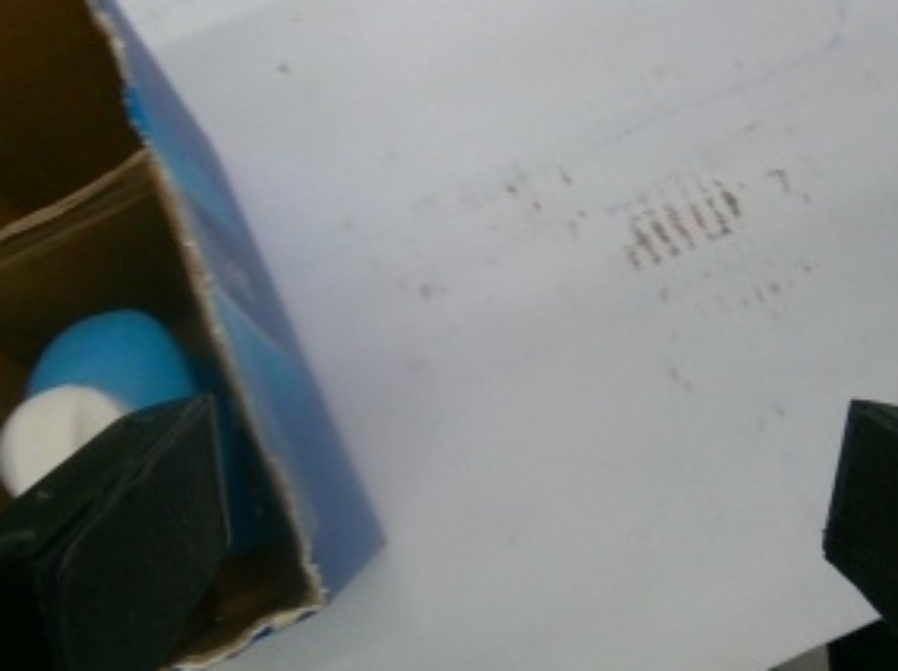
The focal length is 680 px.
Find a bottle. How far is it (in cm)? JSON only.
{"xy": [111, 360], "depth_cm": 20.1}
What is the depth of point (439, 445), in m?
0.368
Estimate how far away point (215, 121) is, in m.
0.388
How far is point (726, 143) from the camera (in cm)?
39.0
